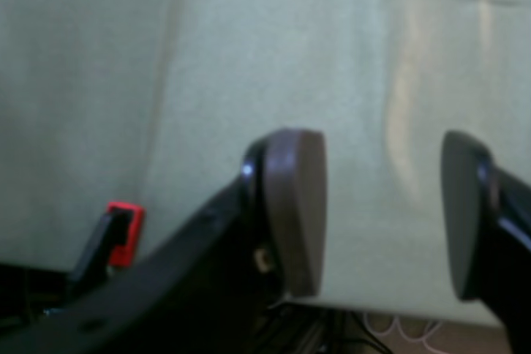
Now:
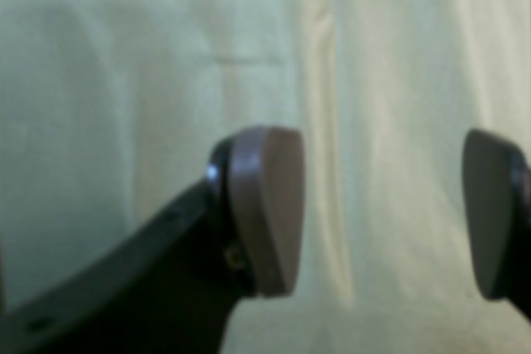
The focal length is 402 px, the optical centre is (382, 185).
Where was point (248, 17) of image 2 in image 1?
out of view
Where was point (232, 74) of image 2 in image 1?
[491, 13]
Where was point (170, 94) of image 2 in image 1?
[433, 25]
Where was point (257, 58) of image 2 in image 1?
[516, 1]
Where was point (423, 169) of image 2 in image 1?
out of view
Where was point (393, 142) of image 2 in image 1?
out of view
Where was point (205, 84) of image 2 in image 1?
[466, 19]
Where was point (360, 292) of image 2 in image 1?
out of view
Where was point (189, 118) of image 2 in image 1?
[446, 49]
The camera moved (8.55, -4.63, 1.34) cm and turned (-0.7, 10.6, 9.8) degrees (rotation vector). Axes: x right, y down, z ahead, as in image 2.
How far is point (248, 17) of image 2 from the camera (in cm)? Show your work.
Match in image 1: out of view, so can't triangulate
Depth ~ 22.8 cm
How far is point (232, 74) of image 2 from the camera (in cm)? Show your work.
Match in image 1: (491, 13)
Lens distortion: small
Corrected for the turn = (491, 13) rotated by (0.7, -10.6, -9.8) degrees = (385, 2)
Parallax in x = 385 - 232 = 153 px
Pixels from centre = 385 - 382 = 3 px
Depth = (focal length * move right - pixels from centre * move ahead) / parallax = (402 * 8.55 - 3 * 1.34) / 153 = (3437.1 - 4.02) / 153 = 3433.08 / 153 = 22.4 cm
